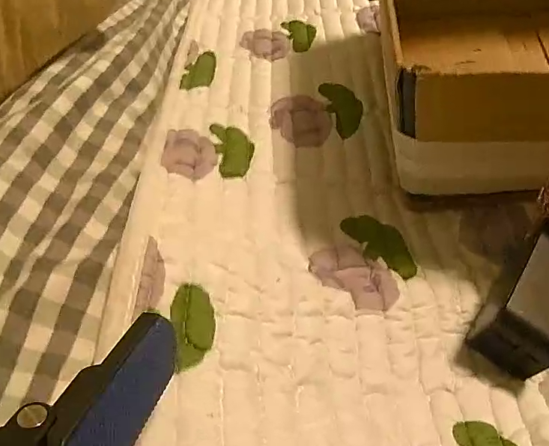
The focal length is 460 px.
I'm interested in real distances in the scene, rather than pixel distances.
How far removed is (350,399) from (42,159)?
0.177 metres

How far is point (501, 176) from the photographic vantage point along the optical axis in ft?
0.709

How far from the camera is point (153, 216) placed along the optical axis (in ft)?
0.669

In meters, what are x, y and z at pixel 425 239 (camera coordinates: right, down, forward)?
(0.082, 0.010, 0.244)

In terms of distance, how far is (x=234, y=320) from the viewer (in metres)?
0.180

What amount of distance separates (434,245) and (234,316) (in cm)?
12.1

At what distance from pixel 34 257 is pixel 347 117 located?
0.209m

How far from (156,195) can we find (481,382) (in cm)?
17.5

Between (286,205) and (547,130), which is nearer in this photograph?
(547,130)

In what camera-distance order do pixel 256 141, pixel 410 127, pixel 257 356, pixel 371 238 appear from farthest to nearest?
pixel 256 141
pixel 371 238
pixel 410 127
pixel 257 356

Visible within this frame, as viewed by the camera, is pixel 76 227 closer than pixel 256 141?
Yes

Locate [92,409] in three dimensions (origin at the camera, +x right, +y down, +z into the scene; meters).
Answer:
(-0.036, 0.036, 0.079)

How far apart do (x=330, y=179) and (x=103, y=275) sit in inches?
5.74

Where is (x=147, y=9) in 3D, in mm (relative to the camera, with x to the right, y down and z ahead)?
(-102, -157, 314)

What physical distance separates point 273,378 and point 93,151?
144 millimetres

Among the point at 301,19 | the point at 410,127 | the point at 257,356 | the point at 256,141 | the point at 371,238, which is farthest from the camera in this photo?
the point at 301,19

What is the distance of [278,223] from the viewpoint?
0.788 ft

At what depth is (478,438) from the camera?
166mm

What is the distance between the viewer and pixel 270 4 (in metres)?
0.393

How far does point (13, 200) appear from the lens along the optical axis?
185 millimetres

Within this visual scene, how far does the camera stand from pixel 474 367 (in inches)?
7.54

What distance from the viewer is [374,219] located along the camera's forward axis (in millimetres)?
251
